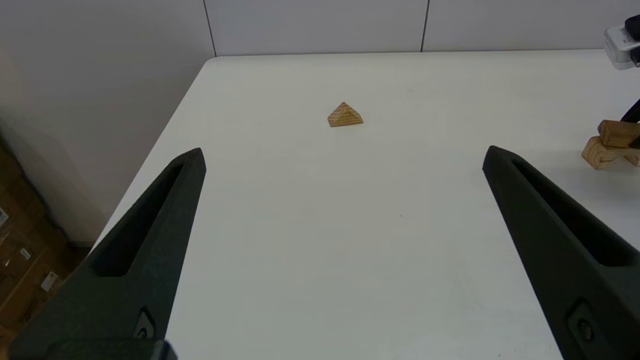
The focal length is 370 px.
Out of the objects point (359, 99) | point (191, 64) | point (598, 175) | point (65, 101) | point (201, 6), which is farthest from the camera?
point (65, 101)

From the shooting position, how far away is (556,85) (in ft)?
1.962

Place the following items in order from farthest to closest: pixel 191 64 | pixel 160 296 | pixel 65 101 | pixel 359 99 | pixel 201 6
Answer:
pixel 65 101, pixel 191 64, pixel 201 6, pixel 359 99, pixel 160 296

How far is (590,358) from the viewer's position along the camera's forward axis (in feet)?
0.245

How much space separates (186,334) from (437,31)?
2.129 feet

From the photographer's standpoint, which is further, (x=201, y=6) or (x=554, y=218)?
(x=201, y=6)

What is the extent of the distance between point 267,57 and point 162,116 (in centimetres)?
29.3

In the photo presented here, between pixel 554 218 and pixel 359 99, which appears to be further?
pixel 359 99

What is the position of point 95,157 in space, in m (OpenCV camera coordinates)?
(-0.557, -0.055, 0.917)

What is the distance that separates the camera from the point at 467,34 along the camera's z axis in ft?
2.263

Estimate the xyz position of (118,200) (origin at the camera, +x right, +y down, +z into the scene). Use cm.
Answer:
(-55.3, 5.6, 101.6)

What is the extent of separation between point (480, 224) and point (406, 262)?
95 mm

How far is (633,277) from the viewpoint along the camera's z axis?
7.2 centimetres

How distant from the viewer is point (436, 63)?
0.667 m

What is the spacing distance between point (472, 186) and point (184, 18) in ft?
1.933

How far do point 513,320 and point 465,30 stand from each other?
1.843 feet

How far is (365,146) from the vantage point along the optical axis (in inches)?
19.08

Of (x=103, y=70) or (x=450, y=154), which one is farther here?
(x=103, y=70)

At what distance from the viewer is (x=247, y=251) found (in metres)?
0.362

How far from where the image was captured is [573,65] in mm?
647

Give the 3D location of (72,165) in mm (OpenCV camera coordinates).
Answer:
(-673, -40, 1004)

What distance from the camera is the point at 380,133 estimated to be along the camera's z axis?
1.663 feet

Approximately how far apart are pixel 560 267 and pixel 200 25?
0.739 meters
